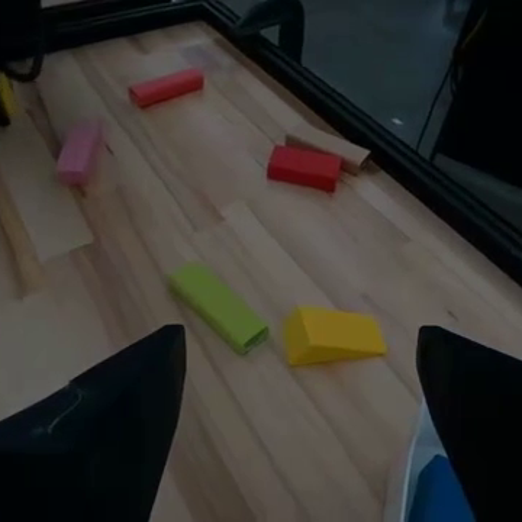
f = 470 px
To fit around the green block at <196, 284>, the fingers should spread 2.6 cm.
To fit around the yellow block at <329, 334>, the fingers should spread 3.1 cm.
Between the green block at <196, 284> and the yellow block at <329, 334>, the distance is 9.4 cm.
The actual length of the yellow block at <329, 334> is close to 6.2 cm.
